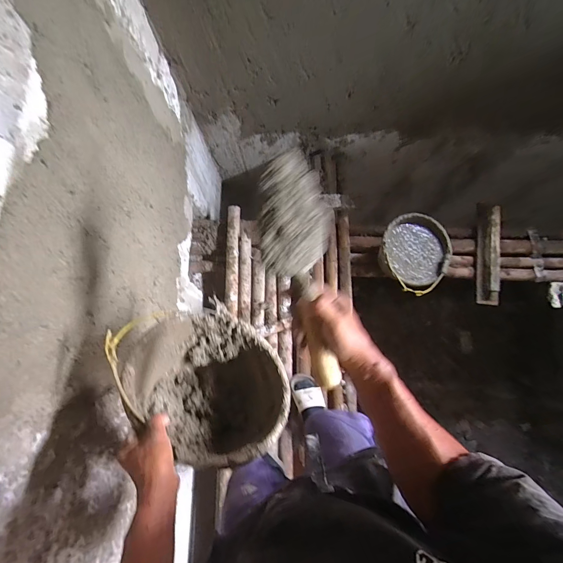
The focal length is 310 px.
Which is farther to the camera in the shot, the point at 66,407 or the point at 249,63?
the point at 249,63

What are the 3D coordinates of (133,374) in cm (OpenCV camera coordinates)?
(-23.7, 14.9, 49.5)

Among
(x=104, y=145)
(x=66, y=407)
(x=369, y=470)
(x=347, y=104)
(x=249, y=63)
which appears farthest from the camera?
(x=347, y=104)

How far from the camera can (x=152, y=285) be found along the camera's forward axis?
870 mm

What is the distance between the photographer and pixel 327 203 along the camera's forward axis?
1353 mm

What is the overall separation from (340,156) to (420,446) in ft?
4.316

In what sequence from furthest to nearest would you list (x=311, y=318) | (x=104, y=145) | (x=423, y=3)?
(x=423, y=3)
(x=104, y=145)
(x=311, y=318)

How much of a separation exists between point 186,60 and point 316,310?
104.7 centimetres

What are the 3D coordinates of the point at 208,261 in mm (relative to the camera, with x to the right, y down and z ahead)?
(-328, -91, 1390)

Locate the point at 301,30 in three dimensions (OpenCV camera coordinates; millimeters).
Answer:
(59, -725, 891)

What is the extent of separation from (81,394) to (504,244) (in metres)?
1.674

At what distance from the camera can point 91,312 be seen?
0.603 m

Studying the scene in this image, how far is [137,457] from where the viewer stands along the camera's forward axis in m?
0.405

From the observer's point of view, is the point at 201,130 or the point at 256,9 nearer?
the point at 256,9

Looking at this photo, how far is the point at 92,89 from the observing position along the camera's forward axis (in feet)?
1.977

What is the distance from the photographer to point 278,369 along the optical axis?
59.5 centimetres

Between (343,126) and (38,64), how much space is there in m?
1.059

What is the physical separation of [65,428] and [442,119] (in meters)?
1.545

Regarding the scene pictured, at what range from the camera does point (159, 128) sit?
3.010ft

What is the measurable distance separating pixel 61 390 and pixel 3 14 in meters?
0.568

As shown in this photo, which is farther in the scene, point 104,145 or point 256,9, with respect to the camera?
point 256,9

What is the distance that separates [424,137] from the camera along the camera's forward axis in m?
1.351

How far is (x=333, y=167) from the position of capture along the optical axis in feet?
4.597
